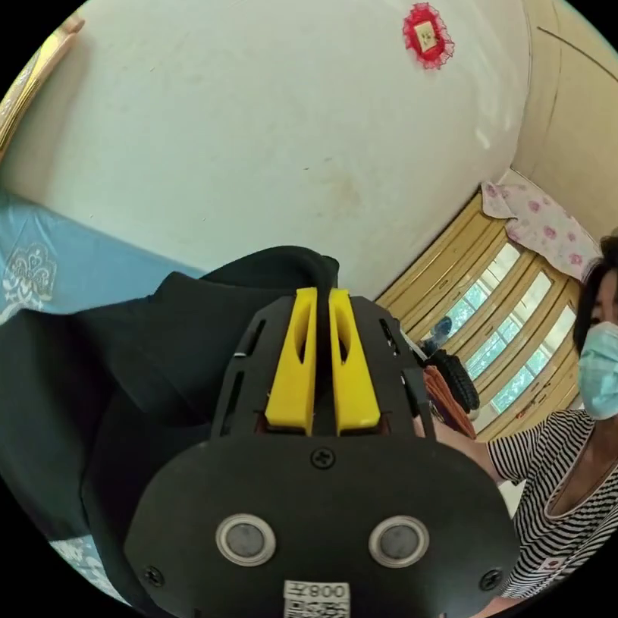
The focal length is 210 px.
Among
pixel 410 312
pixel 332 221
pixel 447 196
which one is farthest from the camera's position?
pixel 410 312

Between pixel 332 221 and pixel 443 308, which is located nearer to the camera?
pixel 332 221

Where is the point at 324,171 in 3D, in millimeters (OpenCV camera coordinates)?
(37, -355, 480)

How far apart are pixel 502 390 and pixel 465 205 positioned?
1.328 metres

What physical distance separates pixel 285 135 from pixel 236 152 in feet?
0.363

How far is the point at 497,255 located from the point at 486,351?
0.648m

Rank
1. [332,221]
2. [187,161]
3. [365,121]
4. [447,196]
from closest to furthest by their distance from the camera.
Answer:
[187,161]
[365,121]
[332,221]
[447,196]

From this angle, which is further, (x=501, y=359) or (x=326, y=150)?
(x=501, y=359)

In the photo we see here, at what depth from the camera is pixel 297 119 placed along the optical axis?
1.101ft

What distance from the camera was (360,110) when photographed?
0.371 metres

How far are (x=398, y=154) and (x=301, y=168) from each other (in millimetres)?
374

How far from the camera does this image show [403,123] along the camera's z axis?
17.68 inches

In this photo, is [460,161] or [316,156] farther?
[460,161]

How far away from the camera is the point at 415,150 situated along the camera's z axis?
1.856ft

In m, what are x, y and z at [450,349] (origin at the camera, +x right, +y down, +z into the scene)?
(0.900, 0.272, 1.164)

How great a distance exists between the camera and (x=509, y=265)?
993 millimetres

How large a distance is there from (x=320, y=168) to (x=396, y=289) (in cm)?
110.6

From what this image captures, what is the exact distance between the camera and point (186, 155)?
28.8 centimetres

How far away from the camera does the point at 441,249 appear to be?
1.237 metres

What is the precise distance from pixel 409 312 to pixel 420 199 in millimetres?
727

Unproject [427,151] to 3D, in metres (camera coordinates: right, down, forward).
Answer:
(0.448, -0.606, 0.596)

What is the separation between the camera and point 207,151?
0.994 ft

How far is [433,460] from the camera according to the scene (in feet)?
0.143
